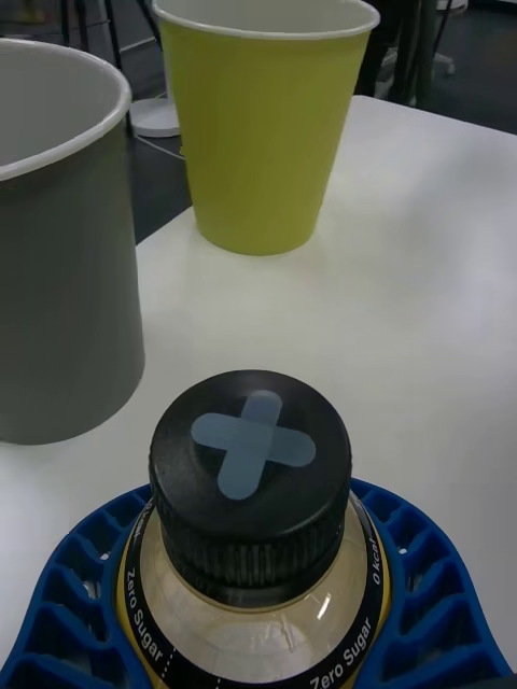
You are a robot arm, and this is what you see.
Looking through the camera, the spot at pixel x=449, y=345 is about 43 centimeters away.
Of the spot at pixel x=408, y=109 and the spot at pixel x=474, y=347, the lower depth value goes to the spot at pixel x=474, y=347.
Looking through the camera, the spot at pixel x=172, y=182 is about 213 centimeters away.
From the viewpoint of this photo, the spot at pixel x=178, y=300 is 46 centimeters away.
